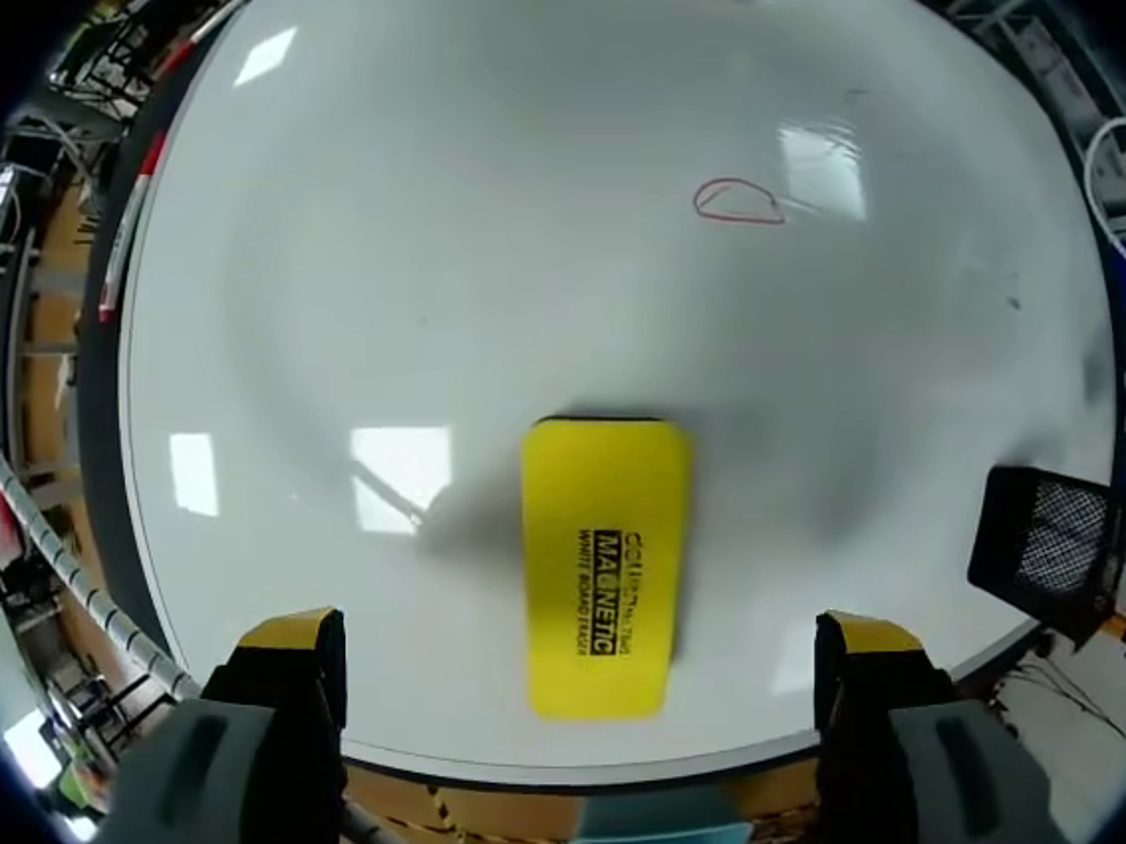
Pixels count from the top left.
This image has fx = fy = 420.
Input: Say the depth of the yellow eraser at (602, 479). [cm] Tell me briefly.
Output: The yellow eraser at (602, 479) lies at roughly 12.2 cm from the camera.
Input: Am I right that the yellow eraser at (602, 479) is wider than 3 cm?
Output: Yes.
